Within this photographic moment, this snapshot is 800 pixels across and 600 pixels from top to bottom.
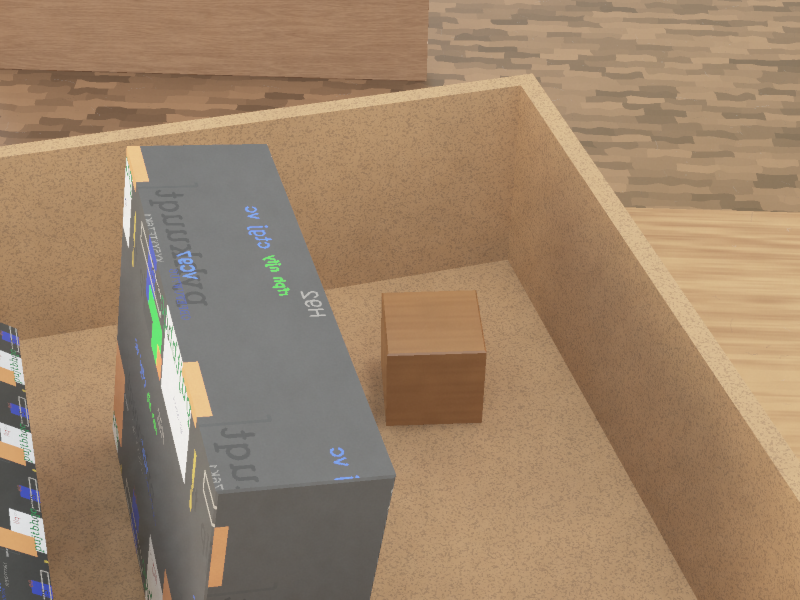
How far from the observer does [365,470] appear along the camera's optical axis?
49.8cm

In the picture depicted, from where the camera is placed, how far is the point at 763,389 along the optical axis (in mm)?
780

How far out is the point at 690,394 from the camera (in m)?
0.64

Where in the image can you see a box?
(237, 392)

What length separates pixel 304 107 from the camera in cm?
76.5

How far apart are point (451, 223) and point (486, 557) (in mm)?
219

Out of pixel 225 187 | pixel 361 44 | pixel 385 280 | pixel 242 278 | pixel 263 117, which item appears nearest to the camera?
pixel 242 278

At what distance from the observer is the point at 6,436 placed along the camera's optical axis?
23.58 inches

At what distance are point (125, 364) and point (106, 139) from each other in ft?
0.42

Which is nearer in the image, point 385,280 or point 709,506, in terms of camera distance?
point 709,506

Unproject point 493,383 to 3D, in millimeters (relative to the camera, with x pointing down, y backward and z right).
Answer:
(44, -776, 49)

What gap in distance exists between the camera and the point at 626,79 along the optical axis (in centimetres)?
263.6

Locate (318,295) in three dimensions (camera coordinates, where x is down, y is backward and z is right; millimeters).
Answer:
(-2, -572, -32)

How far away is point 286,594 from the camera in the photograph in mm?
520

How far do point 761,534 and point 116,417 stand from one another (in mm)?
311

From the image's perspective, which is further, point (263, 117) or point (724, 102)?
point (724, 102)

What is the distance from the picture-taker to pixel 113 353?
2.593 feet

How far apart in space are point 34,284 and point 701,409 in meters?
0.36
